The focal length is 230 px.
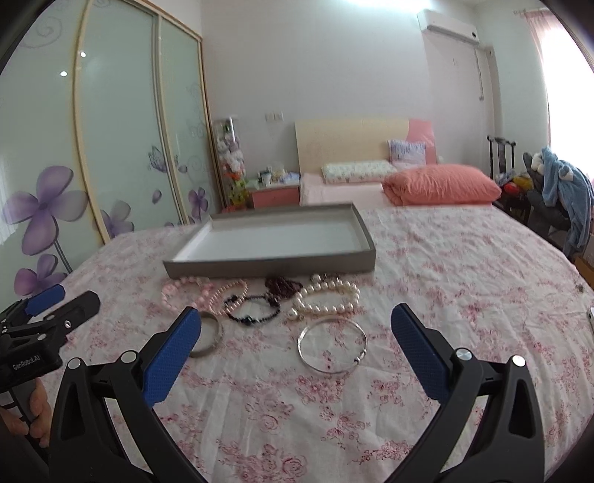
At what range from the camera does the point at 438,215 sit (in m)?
0.455

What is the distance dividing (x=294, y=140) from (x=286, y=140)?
0.301 feet

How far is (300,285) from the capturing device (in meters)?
0.297

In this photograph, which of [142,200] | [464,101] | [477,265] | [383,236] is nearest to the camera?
[477,265]

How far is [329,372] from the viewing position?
180 millimetres

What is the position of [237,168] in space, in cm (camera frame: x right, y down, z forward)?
(-58.7, -71.9, 214.1)

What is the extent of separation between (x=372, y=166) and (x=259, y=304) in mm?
2011

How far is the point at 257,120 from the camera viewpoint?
2106 millimetres

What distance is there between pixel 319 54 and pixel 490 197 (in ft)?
6.685

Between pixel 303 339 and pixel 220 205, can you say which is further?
pixel 220 205

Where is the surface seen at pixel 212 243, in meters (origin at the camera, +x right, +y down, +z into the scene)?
(-0.171, 0.005, 0.445)

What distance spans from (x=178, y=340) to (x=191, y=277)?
0.272 m

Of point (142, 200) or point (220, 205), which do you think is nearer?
point (142, 200)

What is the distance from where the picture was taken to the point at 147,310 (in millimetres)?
271

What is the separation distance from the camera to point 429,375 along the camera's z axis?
0.205ft

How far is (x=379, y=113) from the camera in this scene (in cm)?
200.4

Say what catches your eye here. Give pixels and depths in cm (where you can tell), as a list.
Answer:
- floral cloth (446,282): 25.7 cm
- thin silver bangle (332,344)

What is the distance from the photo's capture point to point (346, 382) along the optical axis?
6.58 inches
